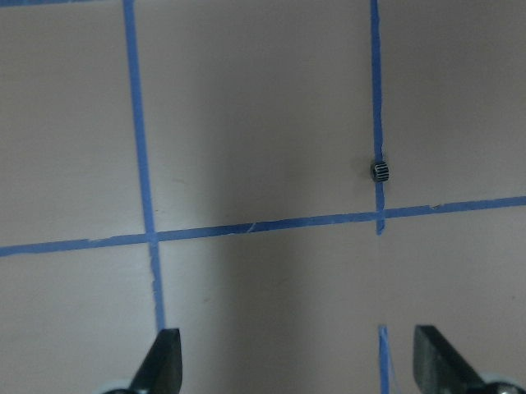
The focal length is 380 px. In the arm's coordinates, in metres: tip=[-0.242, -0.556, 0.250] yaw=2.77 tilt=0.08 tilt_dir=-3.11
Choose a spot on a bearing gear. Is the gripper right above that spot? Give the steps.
Bearing gear: pixel (379, 171)
Where the gripper would land: (261, 234)
Gap right in the picture ≈ 0.123 m
Gap up in the picture ≈ 0.063 m
Picture right, in the arm's axes = (cos(yaw), sin(yaw)) = (cos(2.77), sin(2.77)) = (-0.932, 0.363)
Picture up, in the arm's axes = (-sin(yaw), cos(yaw)) = (-0.363, -0.932)
Move = gap right * picture right + gap up * picture up = 0.123 * (-0.932, 0.363) + 0.063 * (-0.363, -0.932) = (-0.138, -0.014) m
New position = tip + move = (-0.242, -0.556) + (-0.138, -0.014) = (-0.380, -0.570) m
Distance to move = sqrt((-0.138)^2 + (-0.014)^2) = 0.139 m
Lined up (within 0.02 m)? 0.139 >= 0.02, so no
